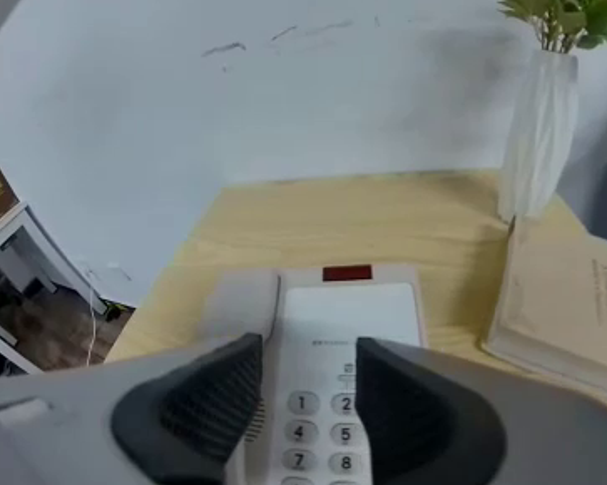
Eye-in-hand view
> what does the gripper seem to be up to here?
reaching toward a desk phone
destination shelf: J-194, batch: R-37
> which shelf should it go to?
shelf J-194
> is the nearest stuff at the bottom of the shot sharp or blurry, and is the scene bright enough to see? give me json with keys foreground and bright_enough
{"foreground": "blurry", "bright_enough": true}
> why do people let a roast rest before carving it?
resting helps the meat hold on to its juices when you cut it.
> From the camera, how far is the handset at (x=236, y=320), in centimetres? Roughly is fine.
Approx. 20 centimeters
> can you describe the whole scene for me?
a gripper with dark fingers is in front of a pale push-button phone on a light wooden table. there's a book and a white vase with green leaves on the right, and a scuffed white wall behind. part of another piece of white furniture shows at the left edge.
